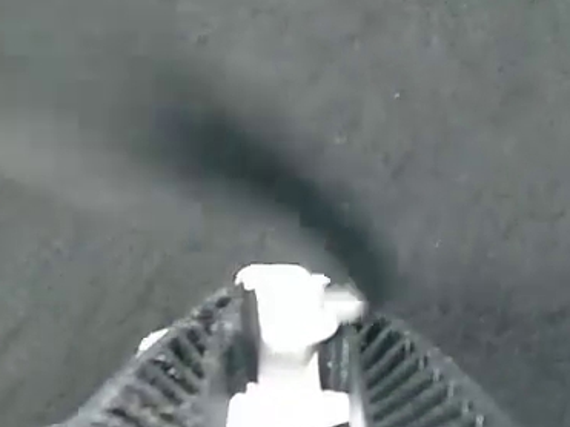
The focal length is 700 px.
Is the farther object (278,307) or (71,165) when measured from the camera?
(71,165)

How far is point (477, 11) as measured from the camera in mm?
177

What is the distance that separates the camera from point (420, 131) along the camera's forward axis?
0.17 m

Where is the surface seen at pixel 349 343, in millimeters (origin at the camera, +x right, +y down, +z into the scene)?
(11, 22, 115)

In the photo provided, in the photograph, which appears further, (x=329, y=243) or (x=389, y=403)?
(x=329, y=243)

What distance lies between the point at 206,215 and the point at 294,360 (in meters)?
0.06

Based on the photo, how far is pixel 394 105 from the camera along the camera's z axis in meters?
0.17

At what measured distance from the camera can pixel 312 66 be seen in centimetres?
17.5

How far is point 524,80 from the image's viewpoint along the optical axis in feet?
0.57

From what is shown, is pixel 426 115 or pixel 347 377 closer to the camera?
pixel 347 377

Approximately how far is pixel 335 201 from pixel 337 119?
2.1 cm

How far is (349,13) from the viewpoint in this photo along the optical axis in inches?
7.00

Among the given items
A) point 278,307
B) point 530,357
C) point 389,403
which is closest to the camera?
point 389,403

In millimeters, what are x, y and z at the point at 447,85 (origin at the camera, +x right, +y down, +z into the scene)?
(41, -32, 173)

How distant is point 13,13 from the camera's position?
7.13 inches

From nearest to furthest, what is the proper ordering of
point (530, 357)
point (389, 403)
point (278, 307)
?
point (389, 403)
point (278, 307)
point (530, 357)

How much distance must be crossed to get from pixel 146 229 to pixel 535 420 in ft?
0.33

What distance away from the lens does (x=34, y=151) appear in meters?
0.17

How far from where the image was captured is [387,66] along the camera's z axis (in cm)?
17.5

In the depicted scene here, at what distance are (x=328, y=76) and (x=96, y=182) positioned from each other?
62 millimetres

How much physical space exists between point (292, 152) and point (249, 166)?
0.01 metres

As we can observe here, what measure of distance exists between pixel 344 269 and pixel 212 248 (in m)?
0.03

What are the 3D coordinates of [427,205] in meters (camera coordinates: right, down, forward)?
(0.035, -0.002, 0.168)
